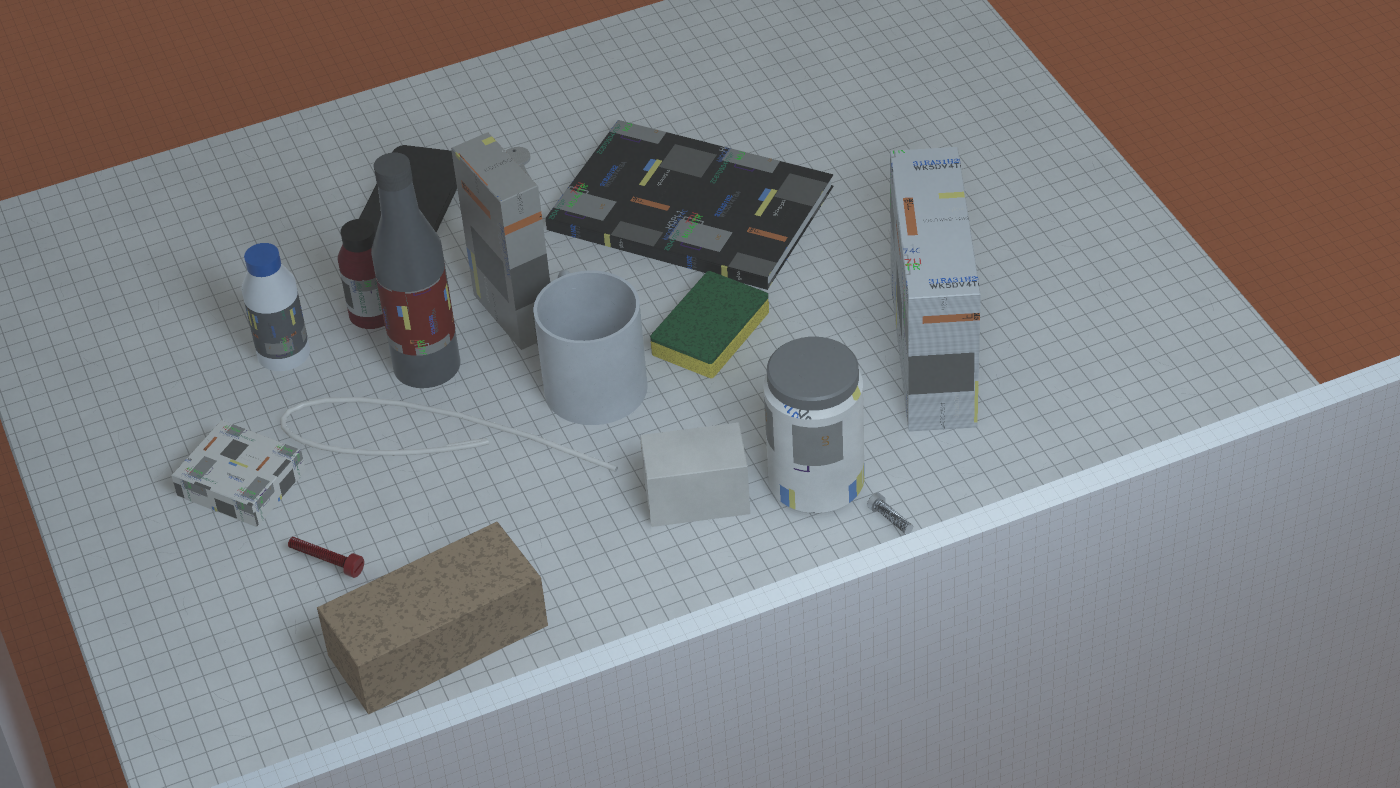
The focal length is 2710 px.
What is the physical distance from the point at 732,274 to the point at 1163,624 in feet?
2.128

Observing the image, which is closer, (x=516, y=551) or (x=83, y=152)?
(x=516, y=551)

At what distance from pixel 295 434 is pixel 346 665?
29.5 cm

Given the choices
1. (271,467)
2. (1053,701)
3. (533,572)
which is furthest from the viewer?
(271,467)

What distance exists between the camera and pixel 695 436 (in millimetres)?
2235

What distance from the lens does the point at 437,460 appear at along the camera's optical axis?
231.4cm

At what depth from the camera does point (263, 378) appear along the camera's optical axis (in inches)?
94.39

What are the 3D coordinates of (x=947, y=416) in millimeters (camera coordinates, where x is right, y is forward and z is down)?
(210, 2295, 19)

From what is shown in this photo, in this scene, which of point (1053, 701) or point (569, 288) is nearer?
point (1053, 701)

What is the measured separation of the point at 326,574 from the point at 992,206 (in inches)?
28.27

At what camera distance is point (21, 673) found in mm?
3163

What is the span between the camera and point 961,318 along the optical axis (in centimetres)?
221.5

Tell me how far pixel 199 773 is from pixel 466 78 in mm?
864

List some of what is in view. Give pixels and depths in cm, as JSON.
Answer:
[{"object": "bottle", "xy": [412, 282], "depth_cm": 229.0}]

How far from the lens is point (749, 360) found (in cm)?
238.0

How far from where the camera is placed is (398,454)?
231.8cm

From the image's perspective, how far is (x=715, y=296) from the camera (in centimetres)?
240.5

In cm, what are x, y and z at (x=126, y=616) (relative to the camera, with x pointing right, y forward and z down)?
(-46.7, 220.8, 18.1)
